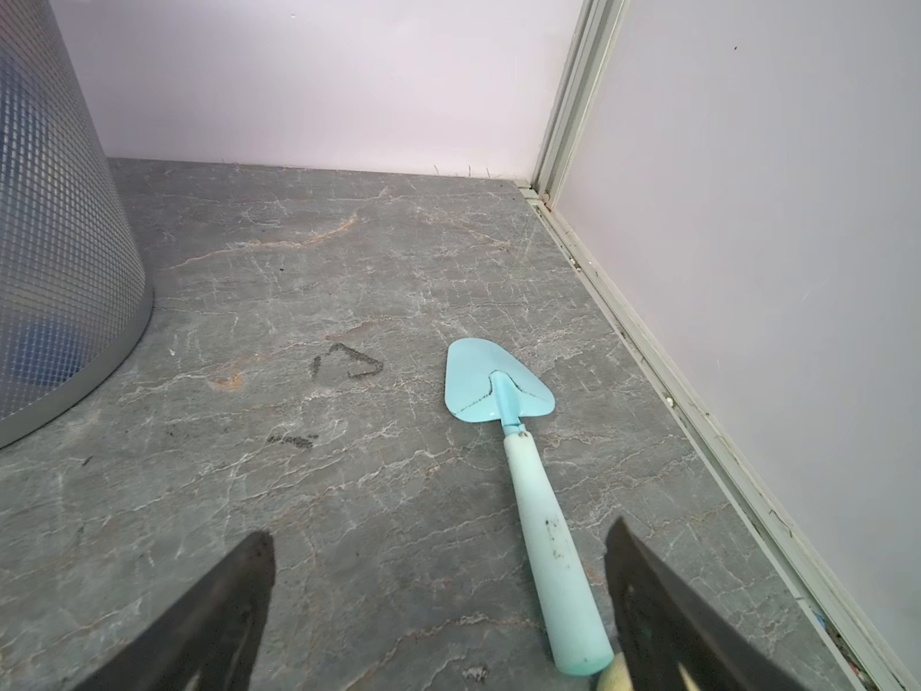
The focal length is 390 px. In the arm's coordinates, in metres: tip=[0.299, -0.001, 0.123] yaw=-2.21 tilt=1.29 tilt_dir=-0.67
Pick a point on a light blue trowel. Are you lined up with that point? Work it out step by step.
Light blue trowel: at (493, 390)
Going straight down, the gripper lands at: (406, 654)
Error right in the image: about 0.046 m
Error up in the image: about 0.120 m
Image right, in the arm's axes = (cos(yaw), sin(yaw)) = (cos(-2.21), sin(-2.21)) = (-0.597, -0.803)
Image up, in the arm's axes = (-sin(yaw), cos(yaw)) = (0.803, -0.597)
Move = error right * image right + error up * image up = 0.046 * (-0.597, -0.803) + 0.120 * (0.803, -0.597) = (0.069, -0.109) m
Target = tip + move = (0.299, -0.001) + (0.069, -0.109) = (0.368, -0.110) m
Length of the move = sqrt(0.069^2 + (-0.109)^2) = 0.129 m
Lined up (within 0.02 m)? 0.129 >= 0.02, so no
